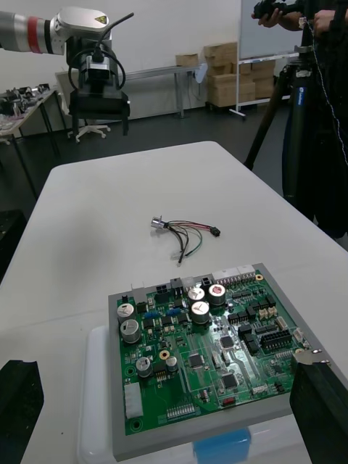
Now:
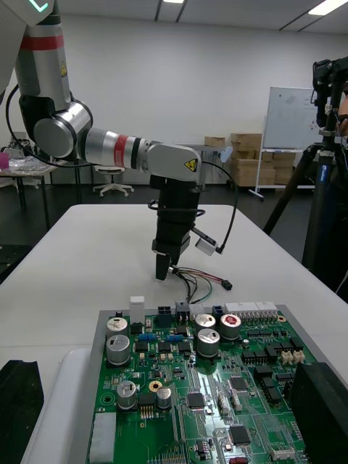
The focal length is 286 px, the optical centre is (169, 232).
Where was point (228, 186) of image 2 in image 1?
[207, 109]
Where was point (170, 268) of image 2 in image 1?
[161, 224]
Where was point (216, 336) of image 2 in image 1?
[206, 308]
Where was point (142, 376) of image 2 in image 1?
[153, 348]
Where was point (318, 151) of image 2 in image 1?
[294, 71]
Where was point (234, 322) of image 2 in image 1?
[220, 291]
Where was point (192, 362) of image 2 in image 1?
[190, 329]
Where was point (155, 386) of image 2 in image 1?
[164, 354]
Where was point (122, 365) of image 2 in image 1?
[136, 342]
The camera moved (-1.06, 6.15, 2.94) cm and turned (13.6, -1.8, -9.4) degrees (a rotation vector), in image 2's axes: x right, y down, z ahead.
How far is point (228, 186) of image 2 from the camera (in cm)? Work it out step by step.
Same point in image 1: (207, 109)
Lens distortion: small
Without the rotation = (207, 109) rotated by (-13.6, 1.8, 9.4) degrees = (226, 190)
Shift in y = 190 - 186 = 4 px, too small to triangulate
Depth by eye: about 565.5 cm
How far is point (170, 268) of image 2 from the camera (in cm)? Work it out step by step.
Same point in image 1: (161, 224)
Lens distortion: small
Without the rotation = (161, 224) rotated by (-13.6, 1.8, 9.4) degrees = (166, 292)
Shift in y = 292 - 268 = 24 px
Pixels from centre = 292 - 232 = 60 px
Depth = (focal length * move down - pixels from centre * move ahead) / shift = (286 * 6.15 - 60 * 2.94) / 24 = (1758.9 - 176.4) / 24 = 1582.5 / 24 = 65.9 cm
